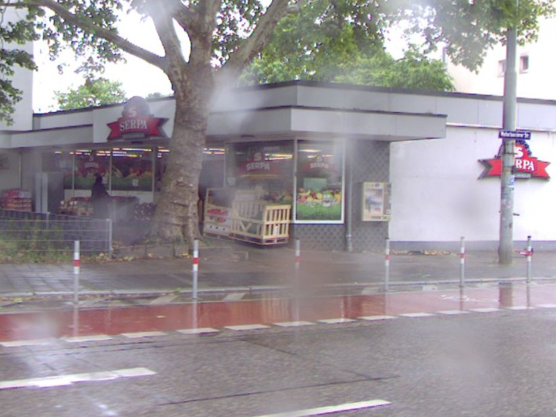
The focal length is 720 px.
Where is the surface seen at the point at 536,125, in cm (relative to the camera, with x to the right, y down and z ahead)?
(763, -246, 2427)

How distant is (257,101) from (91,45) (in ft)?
29.6

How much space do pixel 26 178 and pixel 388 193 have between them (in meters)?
14.2

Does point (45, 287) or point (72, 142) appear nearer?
point (45, 287)

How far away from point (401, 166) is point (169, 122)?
6.67 m

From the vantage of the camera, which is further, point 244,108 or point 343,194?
point 343,194

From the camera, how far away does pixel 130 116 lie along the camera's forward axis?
2032 cm

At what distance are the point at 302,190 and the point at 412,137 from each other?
3.89 m

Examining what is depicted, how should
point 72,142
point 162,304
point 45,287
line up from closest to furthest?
1. point 45,287
2. point 162,304
3. point 72,142

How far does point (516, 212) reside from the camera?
2389cm

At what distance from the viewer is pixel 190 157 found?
16.3 m

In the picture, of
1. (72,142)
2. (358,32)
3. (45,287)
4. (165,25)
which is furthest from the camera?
(72,142)

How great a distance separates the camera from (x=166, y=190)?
16.3m

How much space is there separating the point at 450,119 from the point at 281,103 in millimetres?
7082

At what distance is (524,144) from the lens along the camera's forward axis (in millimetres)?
23858

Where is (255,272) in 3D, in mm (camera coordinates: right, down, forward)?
(-467, 1183, 14037)

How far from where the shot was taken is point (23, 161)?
2719 centimetres

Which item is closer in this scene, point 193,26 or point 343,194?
point 193,26

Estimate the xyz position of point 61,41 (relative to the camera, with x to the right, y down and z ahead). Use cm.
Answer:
(-714, -536, 2303)

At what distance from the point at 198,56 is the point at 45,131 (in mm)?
9962

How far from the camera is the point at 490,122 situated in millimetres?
23211

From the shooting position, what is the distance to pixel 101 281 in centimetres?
1067

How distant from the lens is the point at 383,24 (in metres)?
20.2
